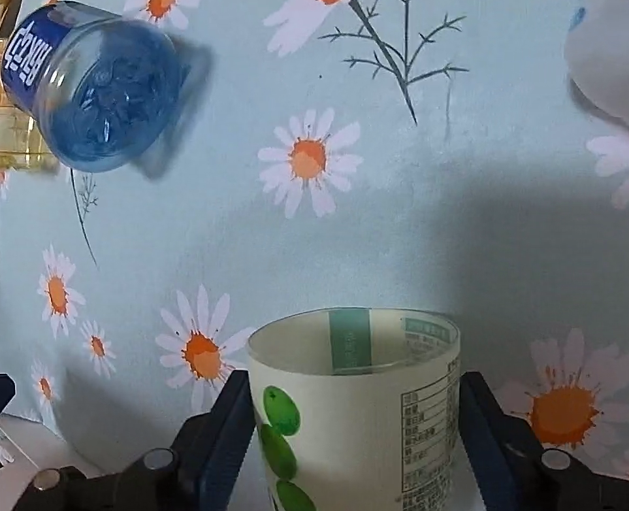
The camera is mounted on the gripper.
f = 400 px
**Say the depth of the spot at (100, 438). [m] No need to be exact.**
0.23 metres.

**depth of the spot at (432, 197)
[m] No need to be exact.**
Somewhere near 0.13 metres.

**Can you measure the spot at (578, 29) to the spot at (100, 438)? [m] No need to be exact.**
~0.33 metres

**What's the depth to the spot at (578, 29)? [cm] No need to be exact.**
7 centimetres.

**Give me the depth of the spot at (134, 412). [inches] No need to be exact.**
It's roughly 8 inches from the lens.

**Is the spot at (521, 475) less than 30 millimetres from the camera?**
No.

